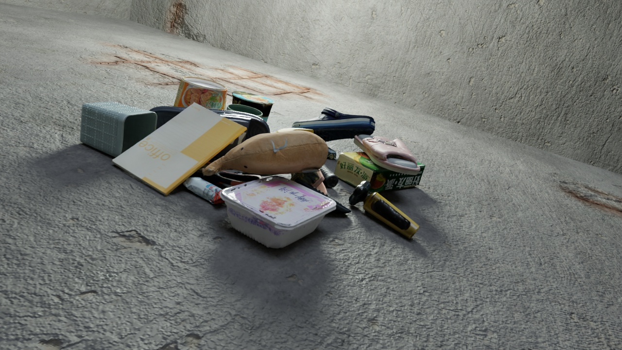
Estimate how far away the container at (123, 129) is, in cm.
86.0
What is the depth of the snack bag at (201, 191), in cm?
77.7
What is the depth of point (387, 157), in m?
1.069
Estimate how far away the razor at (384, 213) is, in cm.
88.4
